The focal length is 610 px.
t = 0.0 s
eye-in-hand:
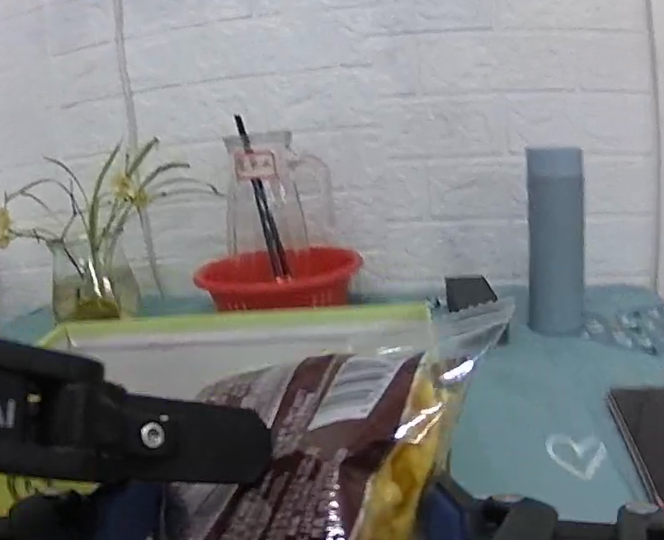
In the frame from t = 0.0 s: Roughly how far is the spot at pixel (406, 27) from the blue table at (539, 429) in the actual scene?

49.8 cm

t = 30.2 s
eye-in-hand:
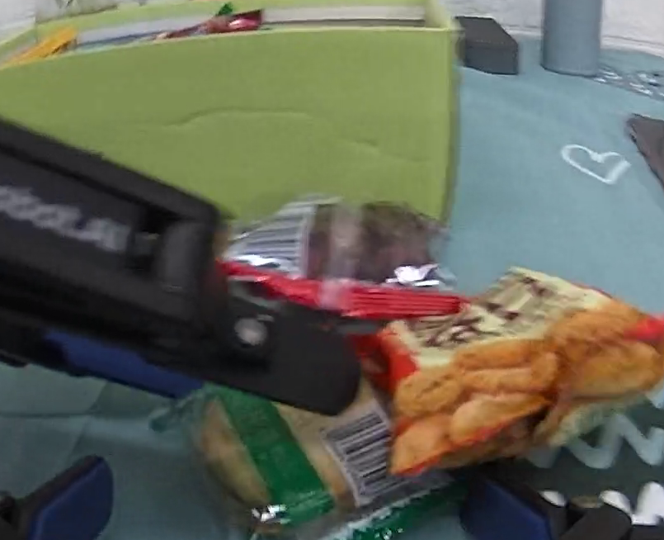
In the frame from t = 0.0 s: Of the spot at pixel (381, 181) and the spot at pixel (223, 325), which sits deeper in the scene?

the spot at pixel (381, 181)

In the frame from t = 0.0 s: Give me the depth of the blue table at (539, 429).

41.4 cm

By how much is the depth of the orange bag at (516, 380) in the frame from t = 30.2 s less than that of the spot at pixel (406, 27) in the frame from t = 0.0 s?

56.8 cm

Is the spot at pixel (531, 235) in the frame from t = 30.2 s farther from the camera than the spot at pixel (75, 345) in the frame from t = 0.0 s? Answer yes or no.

no

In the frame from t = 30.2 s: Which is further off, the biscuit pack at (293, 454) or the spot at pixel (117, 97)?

the spot at pixel (117, 97)

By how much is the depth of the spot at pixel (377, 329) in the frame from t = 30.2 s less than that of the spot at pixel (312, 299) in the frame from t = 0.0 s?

46.1 cm

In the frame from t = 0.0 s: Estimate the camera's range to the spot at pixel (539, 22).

67.4 cm

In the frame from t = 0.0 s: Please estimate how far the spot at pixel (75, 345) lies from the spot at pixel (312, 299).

25.8 cm

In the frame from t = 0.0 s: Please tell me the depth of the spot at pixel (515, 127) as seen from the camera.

71.1 cm

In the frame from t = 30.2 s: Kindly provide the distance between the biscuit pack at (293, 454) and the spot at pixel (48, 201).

9.0 cm

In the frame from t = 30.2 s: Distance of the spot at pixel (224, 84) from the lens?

24.4 cm

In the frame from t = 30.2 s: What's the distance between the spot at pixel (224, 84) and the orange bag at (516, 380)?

17.4 cm

